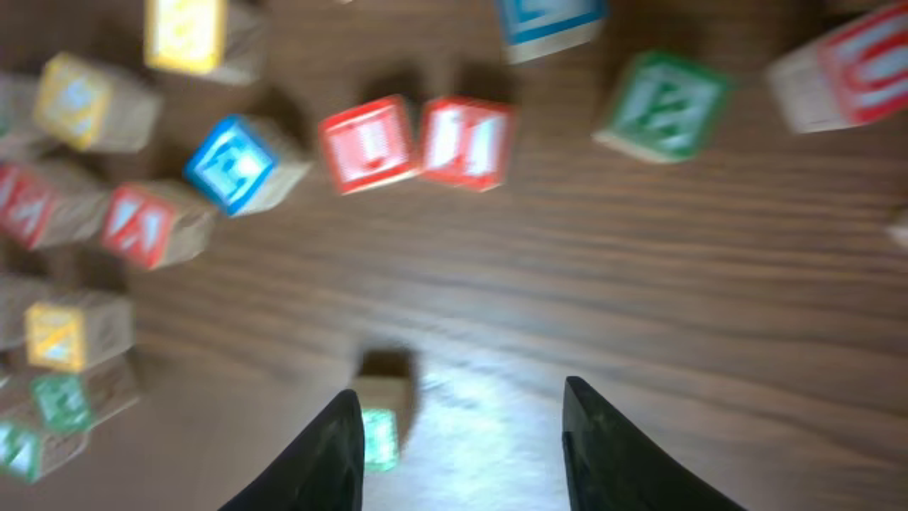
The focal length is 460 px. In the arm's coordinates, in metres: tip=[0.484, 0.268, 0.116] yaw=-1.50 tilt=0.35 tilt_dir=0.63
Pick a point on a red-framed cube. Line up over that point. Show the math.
Red-framed cube: pixel (366, 142)
Going straight down, the gripper lands at: (499, 294)
Gap right in the picture ≈ -0.049 m
Gap up in the picture ≈ 0.066 m
Picture right, in the arm's axes = (cos(yaw), sin(yaw)) = (cos(-1.50), sin(-1.50)) = (0.071, -0.997)
Picture up, in the arm's axes = (-sin(yaw), cos(yaw)) = (0.997, 0.071)
Move = gap right * picture right + gap up * picture up = -0.049 * (0.071, -0.997) + 0.066 * (0.997, 0.071) = (0.062, 0.054) m
Target = tip + move = (0.484, 0.268) + (0.062, 0.054) = (0.546, 0.322) m
Length of the move = sqrt(0.062^2 + 0.054^2) = 0.082 m
Lined up already (within 0.02 m)? 0.082 >= 0.02, so no
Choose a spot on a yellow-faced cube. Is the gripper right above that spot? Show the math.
Yellow-faced cube: pixel (185, 22)
Going straight down, the gripper lands at: (499, 294)
Gap right in the picture ≈ -0.124 m
Gap up in the picture ≈ 0.114 m
Picture right, in the arm's axes = (cos(yaw), sin(yaw)) = (cos(-1.50), sin(-1.50)) = (0.071, -0.997)
Picture up, in the arm's axes = (-sin(yaw), cos(yaw)) = (0.997, 0.071)
Move = gap right * picture right + gap up * picture up = -0.124 * (0.071, -0.997) + 0.114 * (0.997, 0.071) = (0.105, 0.132) m
Target = tip + move = (0.484, 0.268) + (0.105, 0.132) = (0.589, 0.400) m
Length of the move = sqrt(0.105^2 + 0.132^2) = 0.169 m
Lined up (within 0.02 m)? 0.169 >= 0.02, so no
